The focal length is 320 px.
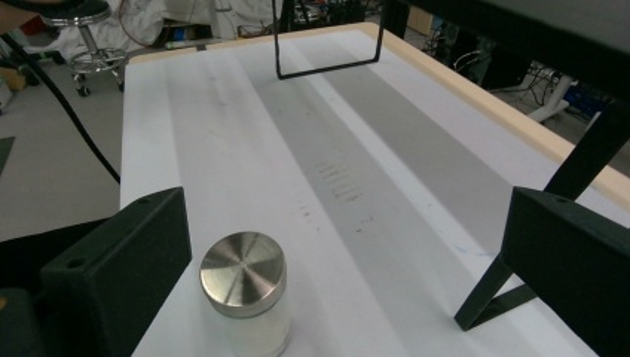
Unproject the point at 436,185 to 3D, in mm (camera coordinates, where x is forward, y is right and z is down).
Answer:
(367, 138, 8)

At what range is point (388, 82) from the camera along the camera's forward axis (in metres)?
0.558

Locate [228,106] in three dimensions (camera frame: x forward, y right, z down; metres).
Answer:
(0.490, -0.131, -0.109)

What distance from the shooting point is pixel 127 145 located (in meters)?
0.414

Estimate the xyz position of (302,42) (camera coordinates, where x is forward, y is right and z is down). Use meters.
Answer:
(0.700, -0.026, -0.295)

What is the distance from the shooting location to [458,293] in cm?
26.9

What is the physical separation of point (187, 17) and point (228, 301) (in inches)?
100.26

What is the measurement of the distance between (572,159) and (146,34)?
8.879 ft

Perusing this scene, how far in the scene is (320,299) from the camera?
10.40 inches

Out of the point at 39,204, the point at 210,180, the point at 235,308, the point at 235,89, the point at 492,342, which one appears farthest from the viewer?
the point at 39,204

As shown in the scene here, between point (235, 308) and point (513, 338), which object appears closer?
point (235, 308)

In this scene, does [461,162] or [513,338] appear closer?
[513,338]

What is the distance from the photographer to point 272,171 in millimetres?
379

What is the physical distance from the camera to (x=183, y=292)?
10.65 inches

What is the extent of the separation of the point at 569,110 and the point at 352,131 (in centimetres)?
185.4

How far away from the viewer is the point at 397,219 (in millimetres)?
329

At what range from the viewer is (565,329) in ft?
0.813

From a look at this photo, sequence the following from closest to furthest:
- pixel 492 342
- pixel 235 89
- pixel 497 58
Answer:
1. pixel 492 342
2. pixel 235 89
3. pixel 497 58

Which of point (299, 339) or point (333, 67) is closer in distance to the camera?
point (299, 339)

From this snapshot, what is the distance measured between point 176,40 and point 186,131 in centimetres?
229.5

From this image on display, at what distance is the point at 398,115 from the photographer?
47.8 cm

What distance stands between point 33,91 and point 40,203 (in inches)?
42.61

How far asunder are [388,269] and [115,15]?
2692 millimetres
